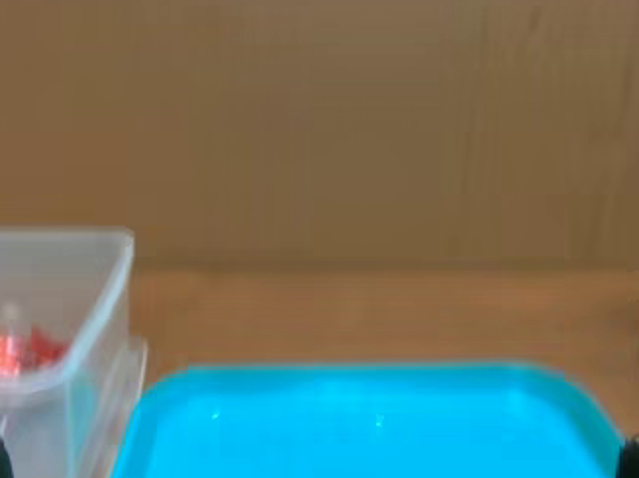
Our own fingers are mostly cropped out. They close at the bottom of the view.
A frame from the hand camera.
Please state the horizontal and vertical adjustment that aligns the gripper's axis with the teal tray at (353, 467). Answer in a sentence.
It's 2.3 cm to the right and 21.9 cm down in the gripper's frame.
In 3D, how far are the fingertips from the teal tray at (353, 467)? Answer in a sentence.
The gap is 30.3 cm.
